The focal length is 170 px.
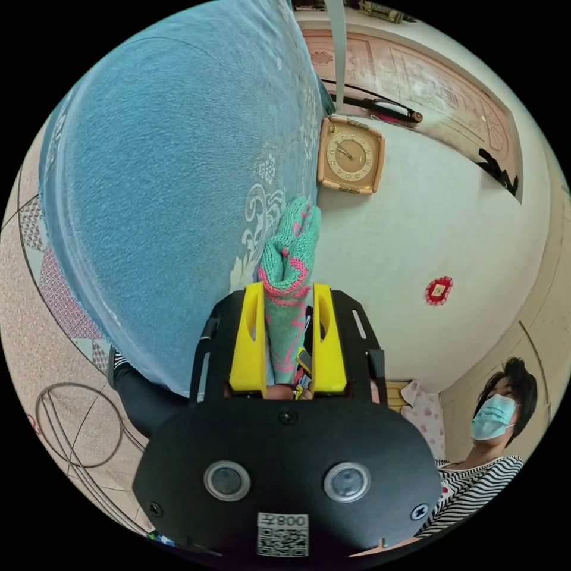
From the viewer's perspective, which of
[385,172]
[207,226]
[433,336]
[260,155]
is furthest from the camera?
[433,336]

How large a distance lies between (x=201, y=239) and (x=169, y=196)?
5.0 cm

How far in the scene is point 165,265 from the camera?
4.29 inches

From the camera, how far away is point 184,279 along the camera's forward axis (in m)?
0.129

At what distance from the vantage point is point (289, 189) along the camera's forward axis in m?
0.417

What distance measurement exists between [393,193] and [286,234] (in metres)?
1.309

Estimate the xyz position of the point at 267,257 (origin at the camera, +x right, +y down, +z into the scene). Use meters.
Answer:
(-0.036, -0.061, 0.300)

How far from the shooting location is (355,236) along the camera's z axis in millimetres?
1350

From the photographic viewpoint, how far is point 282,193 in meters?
0.366

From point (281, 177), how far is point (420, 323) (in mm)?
2228

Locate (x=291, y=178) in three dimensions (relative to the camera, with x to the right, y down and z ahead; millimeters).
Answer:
(9, -316, 410)

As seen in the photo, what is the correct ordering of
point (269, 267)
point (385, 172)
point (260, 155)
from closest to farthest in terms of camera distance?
point (260, 155) < point (269, 267) < point (385, 172)

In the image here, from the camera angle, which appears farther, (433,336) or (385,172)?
(433,336)

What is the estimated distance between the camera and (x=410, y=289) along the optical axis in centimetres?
147.1

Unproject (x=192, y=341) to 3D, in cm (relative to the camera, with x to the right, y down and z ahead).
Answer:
(-10.6, 5.6, 16.3)

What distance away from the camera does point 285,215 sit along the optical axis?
15.26 inches

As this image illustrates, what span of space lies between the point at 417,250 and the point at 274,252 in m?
1.564

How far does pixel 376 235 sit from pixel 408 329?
4.296 feet

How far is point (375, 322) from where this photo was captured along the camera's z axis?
181.8cm

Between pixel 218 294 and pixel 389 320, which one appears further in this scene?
pixel 389 320

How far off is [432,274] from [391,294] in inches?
19.38

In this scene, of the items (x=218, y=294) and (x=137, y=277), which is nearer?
(x=137, y=277)

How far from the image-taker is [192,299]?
14.3cm
